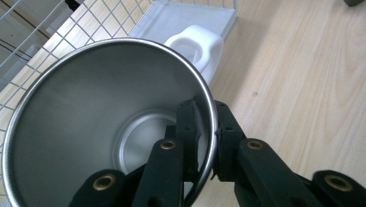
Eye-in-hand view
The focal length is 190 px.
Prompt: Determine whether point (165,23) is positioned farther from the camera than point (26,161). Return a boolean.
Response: true

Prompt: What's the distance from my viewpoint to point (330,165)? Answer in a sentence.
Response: Point (330,165) sits about 170 mm away.

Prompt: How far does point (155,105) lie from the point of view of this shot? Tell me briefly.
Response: Close to 165 mm.

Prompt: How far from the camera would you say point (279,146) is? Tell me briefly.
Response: Approximately 187 mm.

